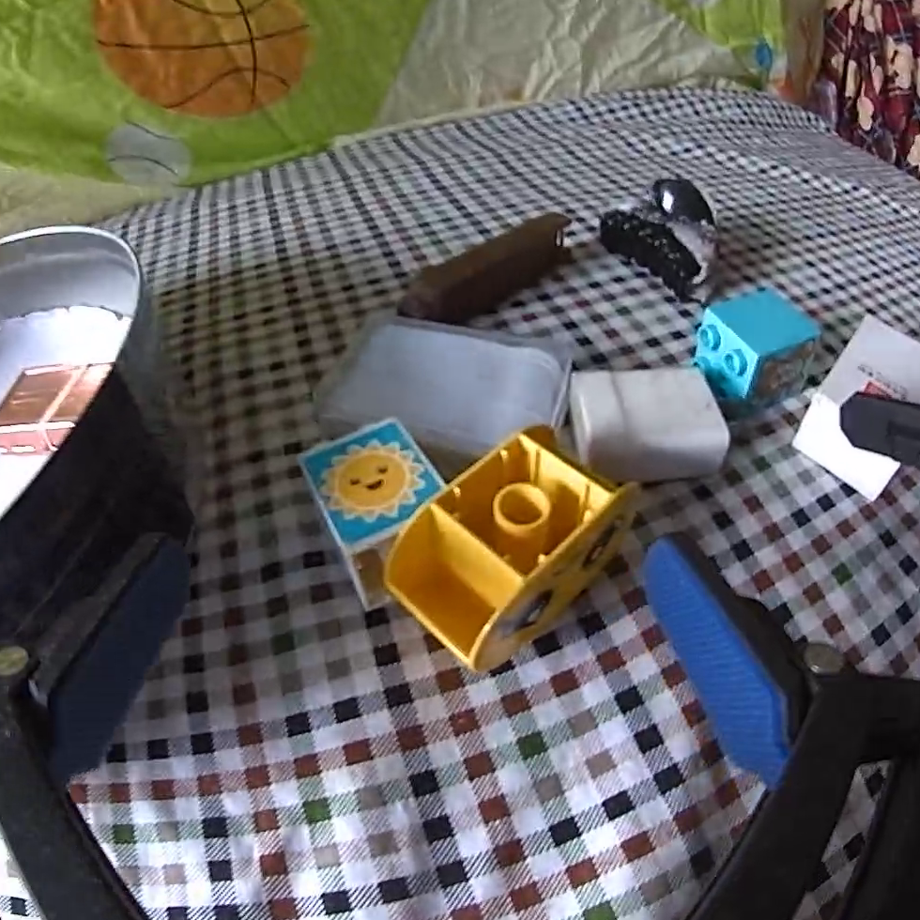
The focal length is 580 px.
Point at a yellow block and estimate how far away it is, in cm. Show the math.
Location: (507, 544)
Endpoints: (427, 630), (581, 467)
Size in the image = sqrt((581 - 427)^2 + (630 - 467)^2) = 224 px
True size ≈ 5.3 cm
Depth = focal length * true size / size in the image = 580 * 5.3 / 224 = 13.7 cm
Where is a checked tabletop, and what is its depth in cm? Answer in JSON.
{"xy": [432, 788], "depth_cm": 11.2}
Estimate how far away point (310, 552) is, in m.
0.169
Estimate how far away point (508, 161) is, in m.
0.394
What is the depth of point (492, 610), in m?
0.127
